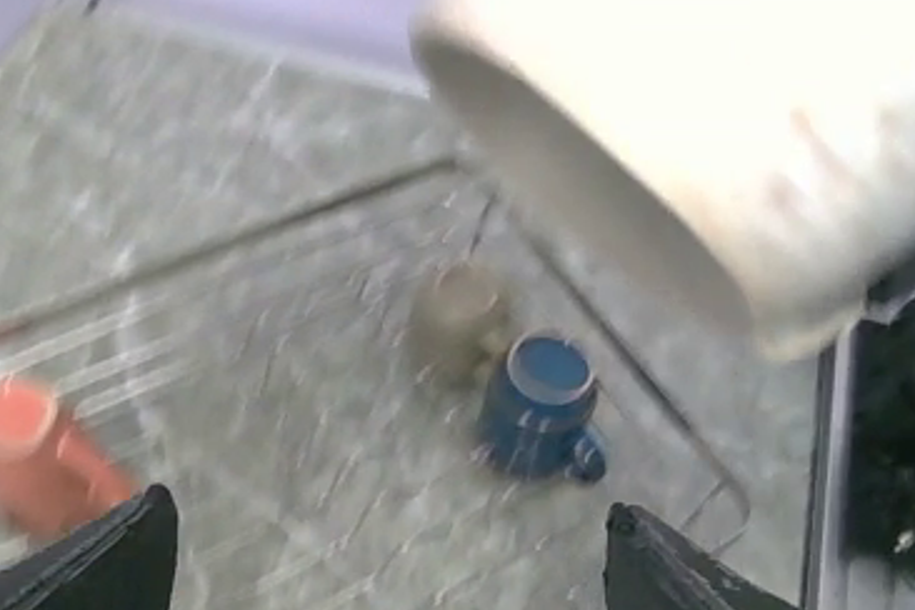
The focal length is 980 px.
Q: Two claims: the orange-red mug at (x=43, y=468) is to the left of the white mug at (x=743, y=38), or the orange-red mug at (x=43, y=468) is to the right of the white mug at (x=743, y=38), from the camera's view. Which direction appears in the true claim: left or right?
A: Left
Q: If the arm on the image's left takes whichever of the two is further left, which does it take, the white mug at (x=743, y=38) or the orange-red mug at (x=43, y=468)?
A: The orange-red mug
